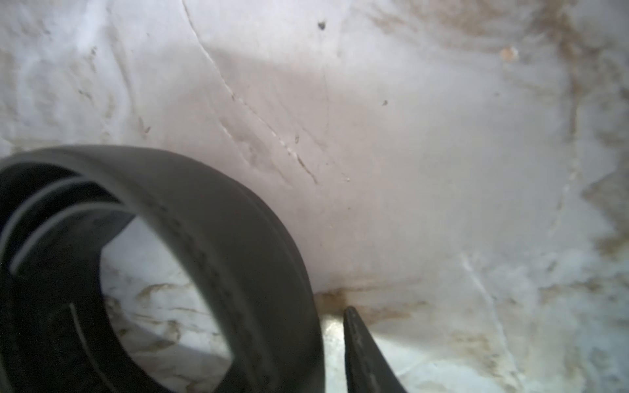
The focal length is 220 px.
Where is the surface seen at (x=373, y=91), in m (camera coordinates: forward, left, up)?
(0.082, -0.024, 0.036)

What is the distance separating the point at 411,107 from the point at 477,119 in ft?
0.075

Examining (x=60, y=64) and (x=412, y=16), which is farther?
(x=60, y=64)

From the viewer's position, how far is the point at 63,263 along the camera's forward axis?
84mm

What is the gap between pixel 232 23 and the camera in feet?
0.279

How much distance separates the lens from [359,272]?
93 mm

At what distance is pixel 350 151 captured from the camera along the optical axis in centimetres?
8.6

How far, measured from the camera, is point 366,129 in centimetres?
8.4

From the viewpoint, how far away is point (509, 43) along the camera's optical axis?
0.073m

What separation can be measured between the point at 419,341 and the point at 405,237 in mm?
44

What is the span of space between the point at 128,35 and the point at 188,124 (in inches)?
1.64

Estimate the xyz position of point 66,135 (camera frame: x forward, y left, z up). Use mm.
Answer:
(103, 115, 26)

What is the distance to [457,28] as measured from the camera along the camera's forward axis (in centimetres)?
7.5

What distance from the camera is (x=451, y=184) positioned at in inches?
3.25

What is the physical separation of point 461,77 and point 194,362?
0.167 metres

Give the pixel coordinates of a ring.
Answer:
(244, 237)
